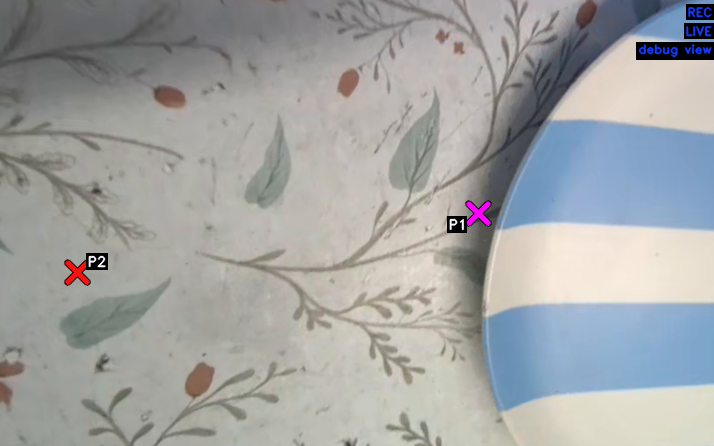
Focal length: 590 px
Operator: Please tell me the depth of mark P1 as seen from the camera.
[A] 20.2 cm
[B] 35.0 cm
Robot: [A]
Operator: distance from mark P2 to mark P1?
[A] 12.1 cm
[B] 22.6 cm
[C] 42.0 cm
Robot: [A]
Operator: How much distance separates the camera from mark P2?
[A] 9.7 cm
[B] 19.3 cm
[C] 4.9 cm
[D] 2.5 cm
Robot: [B]
